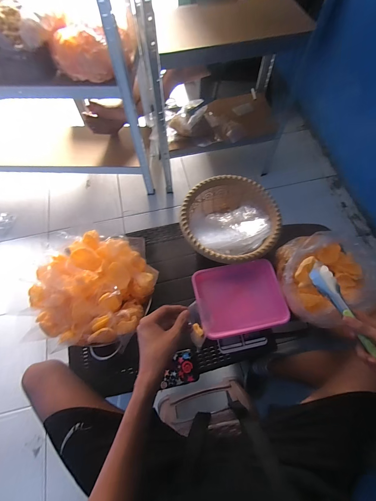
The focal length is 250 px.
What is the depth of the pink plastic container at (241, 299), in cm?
66.1
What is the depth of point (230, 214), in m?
0.663
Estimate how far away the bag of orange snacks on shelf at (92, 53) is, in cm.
83.9
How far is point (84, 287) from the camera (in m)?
0.541
